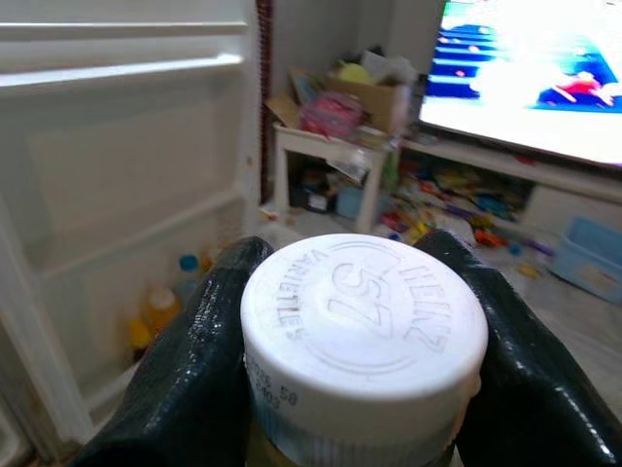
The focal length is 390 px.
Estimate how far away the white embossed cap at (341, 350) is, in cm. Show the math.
Actual span ≈ 3.5 cm
Edge pixels: (245, 350), (484, 350)
Span in the image = 484 - 245 = 239 px
Depth = focal length · actual span / span in the image = 390 · 3.5 / 239 = 5.7 cm
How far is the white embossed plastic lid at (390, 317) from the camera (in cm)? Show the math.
Actual span ≈ 3.8 cm
Edge pixels: (242, 309), (485, 323)
Span in the image = √((485 - 242)² + (323 - 309)²) = 243 px
Depth = focal length · actual span / span in the image = 390 · 3.8 / 243 = 6.1 cm
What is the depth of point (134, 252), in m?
0.56
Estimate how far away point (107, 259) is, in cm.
50.7
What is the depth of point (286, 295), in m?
0.06
